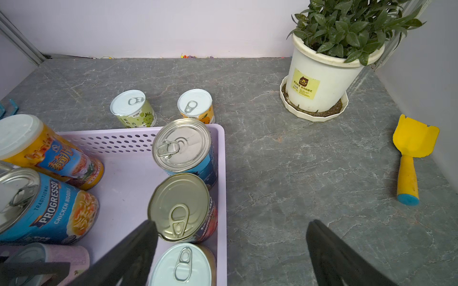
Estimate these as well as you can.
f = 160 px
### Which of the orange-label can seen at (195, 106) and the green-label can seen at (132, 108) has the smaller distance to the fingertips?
The orange-label can

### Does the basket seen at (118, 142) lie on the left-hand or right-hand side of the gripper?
Left

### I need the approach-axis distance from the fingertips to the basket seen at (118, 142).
21.1 cm

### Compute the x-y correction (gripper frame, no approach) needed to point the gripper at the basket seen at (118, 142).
Left: 21.8 cm, down: 5.7 cm

